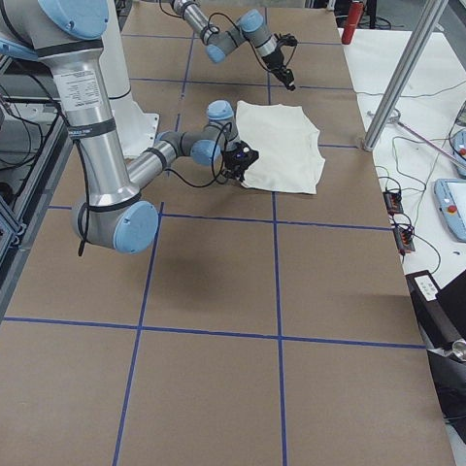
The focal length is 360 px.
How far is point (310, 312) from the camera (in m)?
1.055
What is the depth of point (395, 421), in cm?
89.0
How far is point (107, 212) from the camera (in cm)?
72.4
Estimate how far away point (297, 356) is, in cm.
98.0
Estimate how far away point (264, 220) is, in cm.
124.7
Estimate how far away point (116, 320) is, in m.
1.036
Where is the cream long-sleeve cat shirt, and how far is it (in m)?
(286, 144), 1.462 m
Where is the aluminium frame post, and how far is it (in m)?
(429, 17), 1.017 m
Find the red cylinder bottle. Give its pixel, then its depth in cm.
(354, 16), 198.5 cm
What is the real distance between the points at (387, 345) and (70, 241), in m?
1.018
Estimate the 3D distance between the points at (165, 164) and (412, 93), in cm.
152.2
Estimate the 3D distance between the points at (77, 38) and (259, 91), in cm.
123.9
